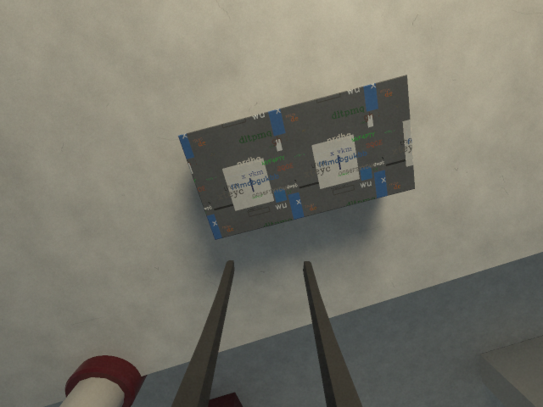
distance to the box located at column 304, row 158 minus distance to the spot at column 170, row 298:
-0.085 m
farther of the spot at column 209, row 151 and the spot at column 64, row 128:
The spot at column 64, row 128
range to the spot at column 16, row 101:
0.199 m
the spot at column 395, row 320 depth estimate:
1.050 m
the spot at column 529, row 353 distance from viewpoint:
1.072 m
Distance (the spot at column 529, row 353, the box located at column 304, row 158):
1.810 m
